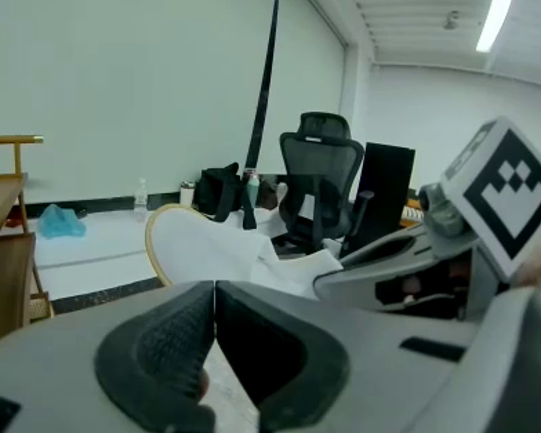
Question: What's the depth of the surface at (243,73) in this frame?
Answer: 48.7 inches

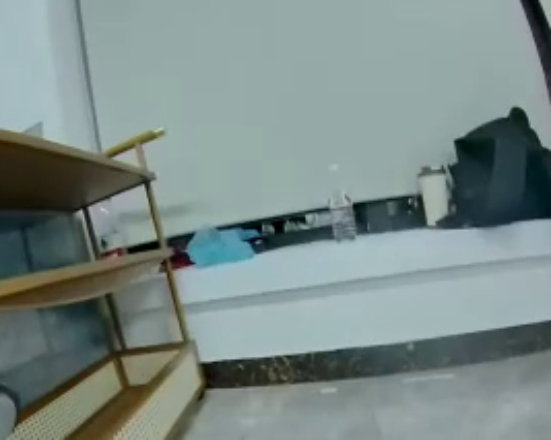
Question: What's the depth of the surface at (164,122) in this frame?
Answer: 42.3 inches

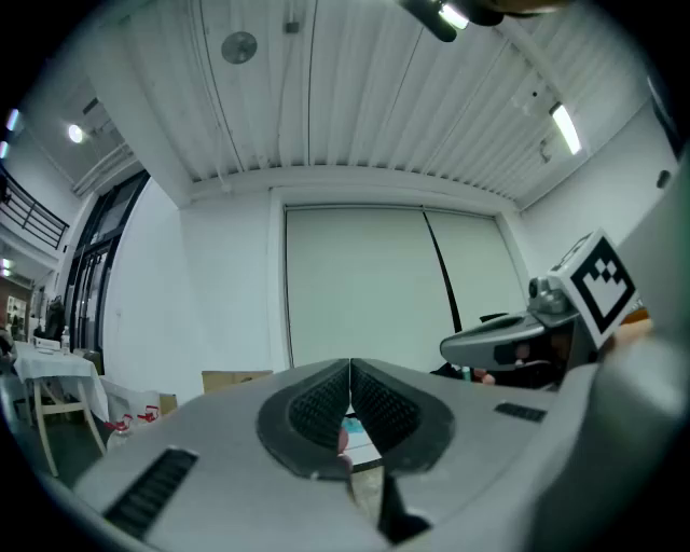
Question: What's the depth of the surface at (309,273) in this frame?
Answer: 59.1 inches

